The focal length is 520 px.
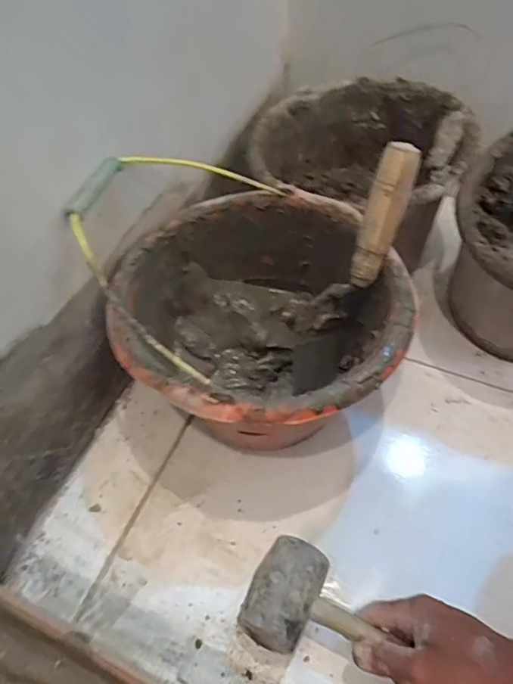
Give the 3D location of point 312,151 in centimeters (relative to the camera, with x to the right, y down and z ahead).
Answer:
(8.5, -28.8, 78.7)

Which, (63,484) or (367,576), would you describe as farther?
(63,484)

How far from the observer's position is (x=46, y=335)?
49.2 centimetres

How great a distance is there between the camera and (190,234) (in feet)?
1.953

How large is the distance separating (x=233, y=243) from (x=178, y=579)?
37.7 cm

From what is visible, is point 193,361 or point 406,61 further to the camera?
point 406,61

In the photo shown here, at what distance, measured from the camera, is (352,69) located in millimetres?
877

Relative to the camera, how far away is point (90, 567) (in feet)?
1.797

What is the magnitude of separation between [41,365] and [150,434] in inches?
7.04

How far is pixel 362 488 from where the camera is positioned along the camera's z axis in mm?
588

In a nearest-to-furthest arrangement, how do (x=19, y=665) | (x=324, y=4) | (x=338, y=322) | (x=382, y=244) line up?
(x=19, y=665), (x=382, y=244), (x=338, y=322), (x=324, y=4)

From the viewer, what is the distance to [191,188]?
2.167ft

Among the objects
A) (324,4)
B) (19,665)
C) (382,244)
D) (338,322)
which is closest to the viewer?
(19,665)

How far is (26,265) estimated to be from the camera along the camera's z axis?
481 mm

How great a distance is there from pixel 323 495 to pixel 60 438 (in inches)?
11.78

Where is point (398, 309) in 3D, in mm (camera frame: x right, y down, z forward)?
(135, -31, 493)

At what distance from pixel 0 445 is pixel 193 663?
0.906 ft

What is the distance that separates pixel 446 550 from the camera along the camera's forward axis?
1.794 ft

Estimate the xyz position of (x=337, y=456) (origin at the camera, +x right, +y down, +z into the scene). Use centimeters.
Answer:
(9.5, 13.4, 60.9)

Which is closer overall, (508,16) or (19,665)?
(19,665)

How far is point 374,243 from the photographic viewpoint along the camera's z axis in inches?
19.81

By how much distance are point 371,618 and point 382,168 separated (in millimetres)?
399

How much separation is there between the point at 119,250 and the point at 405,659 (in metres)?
0.450
